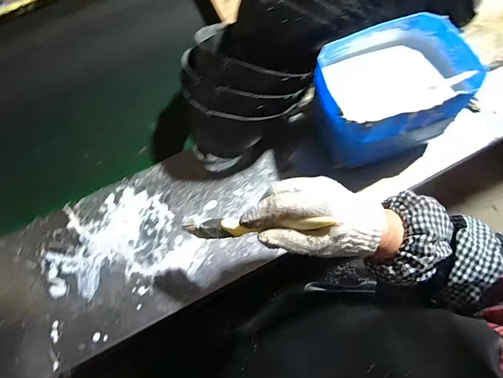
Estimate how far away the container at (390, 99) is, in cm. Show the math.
Opposite edges: (313, 119), (477, 54)
Physical size across the view ≈ 25.1 cm
Apparent size = sqrt((477 - 313)^2 + (119 - 54)^2) = 176 px
Focal length ≈ 320 px
Distance = focal length * physical size / apparent size = 320 * 25.1 / 176 = 45.6 cm
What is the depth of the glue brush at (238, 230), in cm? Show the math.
Opposite edges: (182, 225), (337, 224)
Physical size across the view ≈ 16.0 cm
Apparent size = sqrt((337 - 182)^2 + (225 - 224)^2) = 155 px
Distance = focal length * physical size / apparent size = 320 * 16.0 / 155 = 33.0 cm
